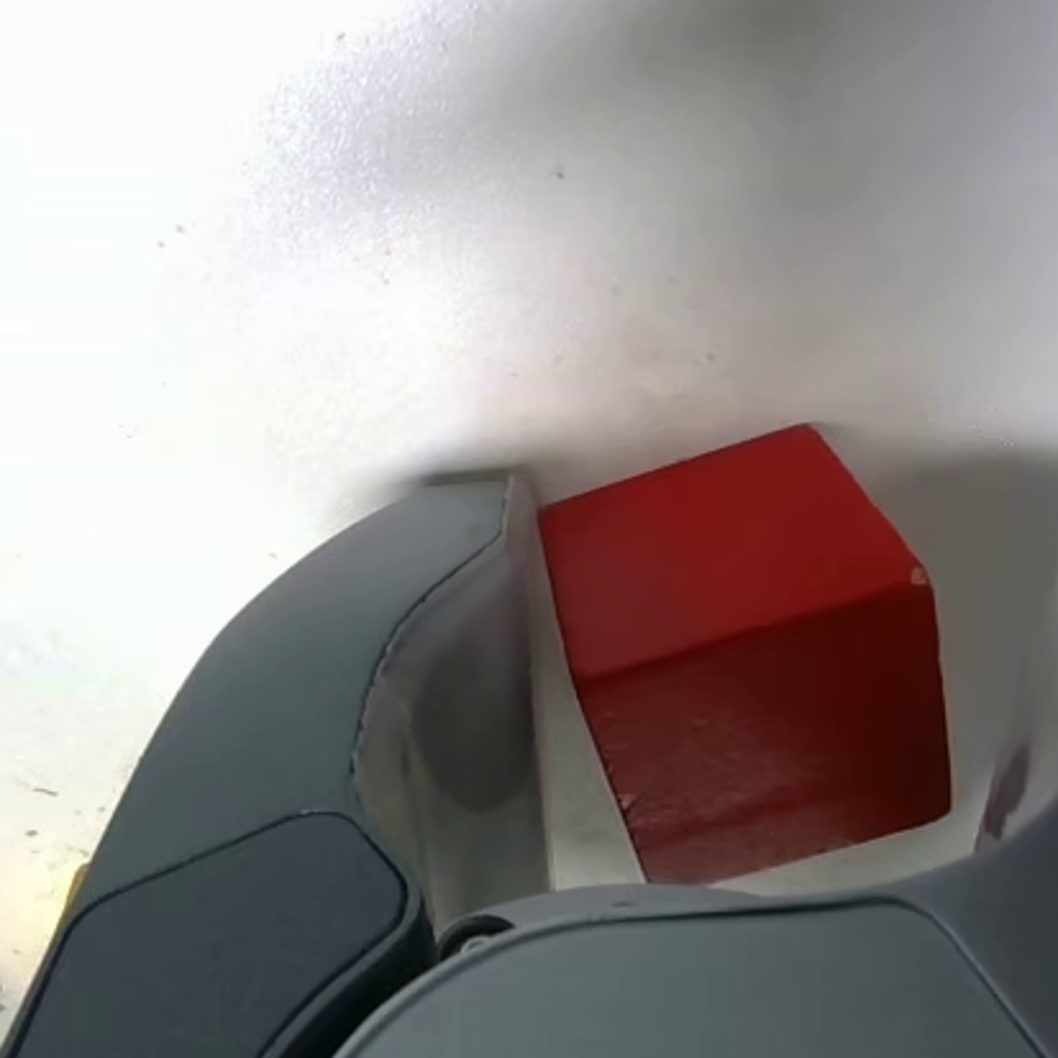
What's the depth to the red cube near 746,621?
Looks like 108 mm.
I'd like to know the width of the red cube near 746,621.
The red cube near 746,621: about 39 mm.
